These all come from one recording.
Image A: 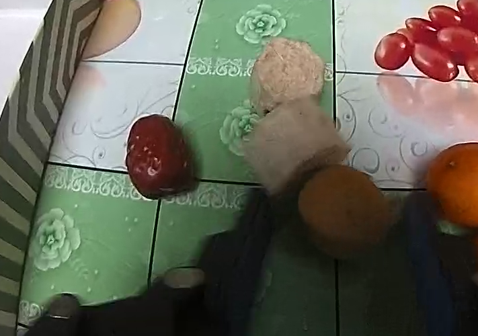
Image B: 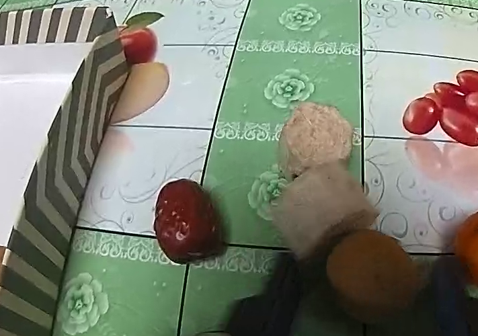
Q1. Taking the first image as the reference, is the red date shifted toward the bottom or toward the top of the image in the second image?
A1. toward the bottom

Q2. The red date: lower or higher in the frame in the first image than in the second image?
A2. higher

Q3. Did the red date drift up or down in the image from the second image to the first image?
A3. up

